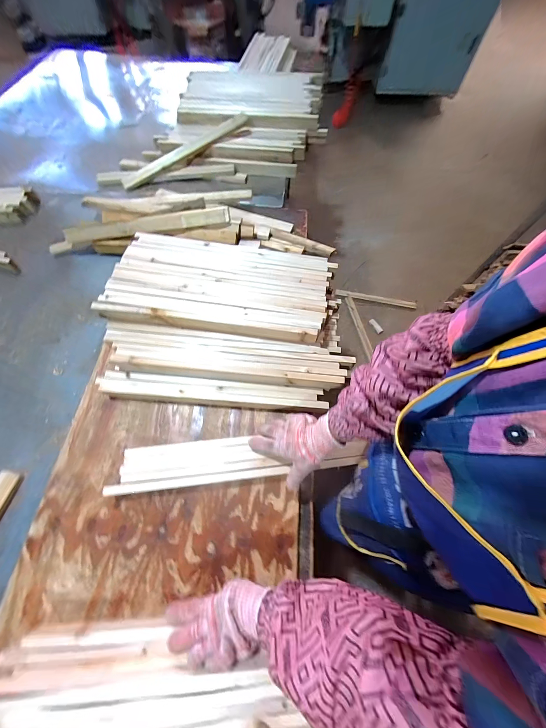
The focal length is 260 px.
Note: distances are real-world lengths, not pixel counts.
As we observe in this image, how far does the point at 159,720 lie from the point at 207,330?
0.60m

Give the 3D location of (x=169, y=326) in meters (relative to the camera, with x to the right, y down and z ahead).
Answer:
(-0.233, -0.085, 0.588)

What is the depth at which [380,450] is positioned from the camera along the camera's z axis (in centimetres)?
44.0

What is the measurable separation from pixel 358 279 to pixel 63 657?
74.80 inches

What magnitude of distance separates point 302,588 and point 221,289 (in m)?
0.55

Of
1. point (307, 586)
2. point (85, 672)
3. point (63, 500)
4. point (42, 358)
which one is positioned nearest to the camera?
point (307, 586)

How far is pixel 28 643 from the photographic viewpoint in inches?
15.60

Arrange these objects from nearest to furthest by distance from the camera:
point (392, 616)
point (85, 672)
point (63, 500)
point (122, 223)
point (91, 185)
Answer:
1. point (392, 616)
2. point (85, 672)
3. point (63, 500)
4. point (122, 223)
5. point (91, 185)

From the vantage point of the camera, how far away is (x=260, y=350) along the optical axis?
1.896 feet

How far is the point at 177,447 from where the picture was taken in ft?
1.72

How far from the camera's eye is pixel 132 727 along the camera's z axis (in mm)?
345

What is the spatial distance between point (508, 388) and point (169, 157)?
1.31 meters

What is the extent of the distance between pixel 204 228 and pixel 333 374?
1.824 ft

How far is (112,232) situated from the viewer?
0.76 meters

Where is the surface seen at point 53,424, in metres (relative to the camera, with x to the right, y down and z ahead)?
(-0.496, 0.136, 0.592)

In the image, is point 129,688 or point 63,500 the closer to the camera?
point 129,688

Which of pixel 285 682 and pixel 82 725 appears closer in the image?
pixel 285 682

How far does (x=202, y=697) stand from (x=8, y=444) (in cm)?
59.8

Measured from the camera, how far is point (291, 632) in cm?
29.7

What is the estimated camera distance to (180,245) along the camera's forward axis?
0.66 m

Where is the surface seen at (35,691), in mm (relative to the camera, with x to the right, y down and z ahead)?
(-327, 451, 360)

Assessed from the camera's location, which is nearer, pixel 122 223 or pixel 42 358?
pixel 42 358

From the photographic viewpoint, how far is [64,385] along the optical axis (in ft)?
2.09
